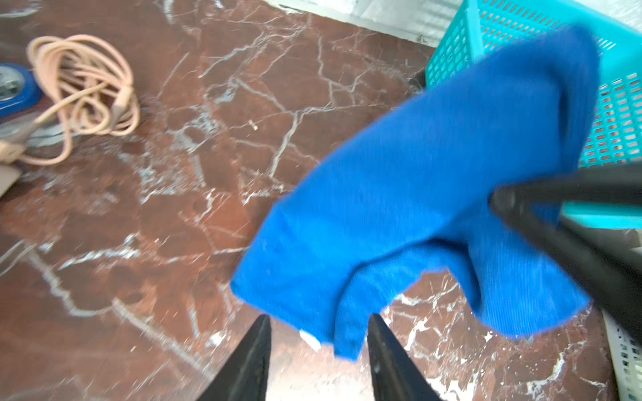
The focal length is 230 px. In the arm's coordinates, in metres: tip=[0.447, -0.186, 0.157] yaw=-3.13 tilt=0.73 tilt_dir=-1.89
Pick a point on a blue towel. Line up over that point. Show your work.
Blue towel: at (386, 216)
Where the gripper would land: (279, 287)
Offset right in the image ~ 0.059 m
Offset up in the image ~ 0.052 m
Image right, in the arm's axes = (cos(yaw), sin(yaw)) = (cos(-3.13), sin(-3.13)) = (-1.000, -0.012)
Image up, in the arm's axes = (-sin(yaw), cos(yaw)) = (0.012, -1.000)
Move = offset right * image right + offset up * image up = 0.059 * (-1.000, -0.012) + 0.052 * (0.012, -1.000) = (-0.058, -0.053) m
Goal = tip + move = (0.447, -0.186) + (-0.058, -0.053) = (0.389, -0.239) m
Length of the move = sqrt((-0.058)**2 + (-0.053)**2) = 0.079 m
Already lined up (within 0.02 m)? 0.079 >= 0.02, so no
